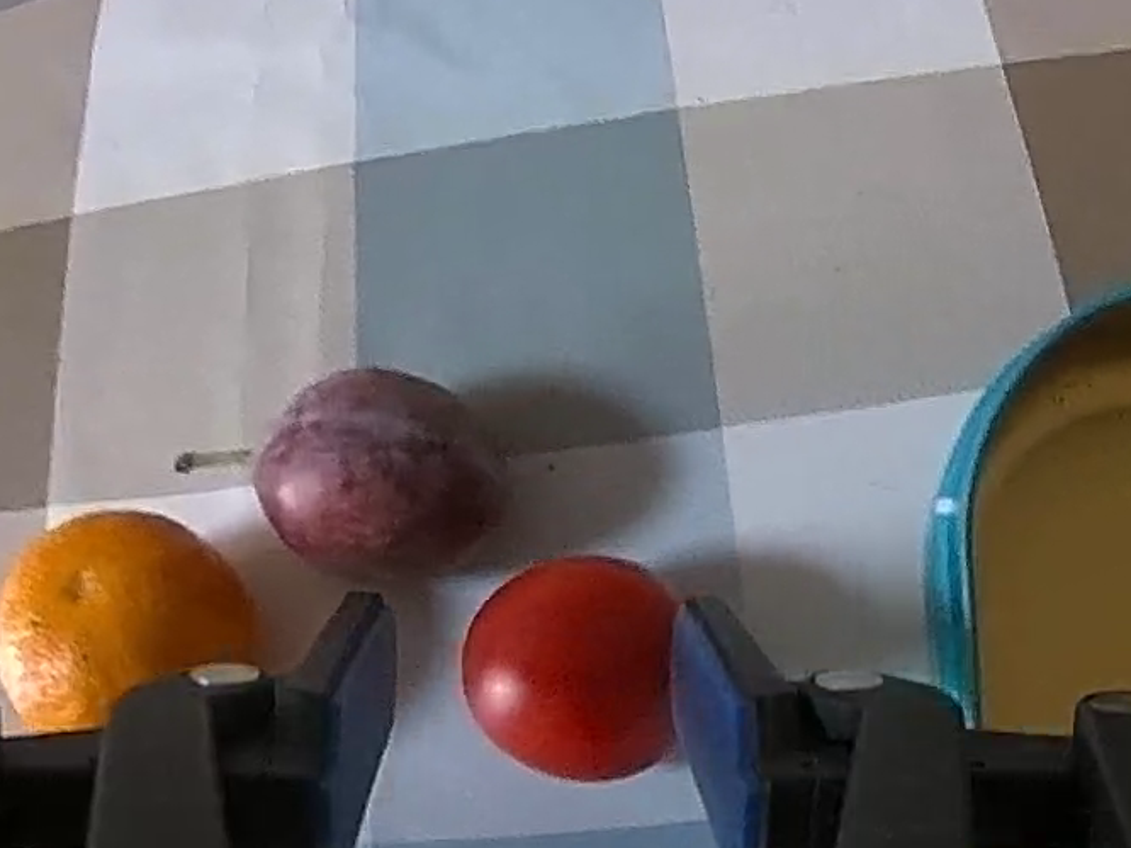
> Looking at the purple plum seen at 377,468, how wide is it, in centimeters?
Roughly 3.6 cm.
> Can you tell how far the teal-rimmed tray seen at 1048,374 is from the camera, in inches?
Roughly 7.1 in from the viewpoint.
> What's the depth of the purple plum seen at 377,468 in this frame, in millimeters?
Depth: 190 mm.
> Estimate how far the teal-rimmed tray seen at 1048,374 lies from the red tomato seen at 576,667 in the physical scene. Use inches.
They're about 3.3 in apart.
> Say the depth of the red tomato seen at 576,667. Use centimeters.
It's roughly 17.4 cm from the lens.
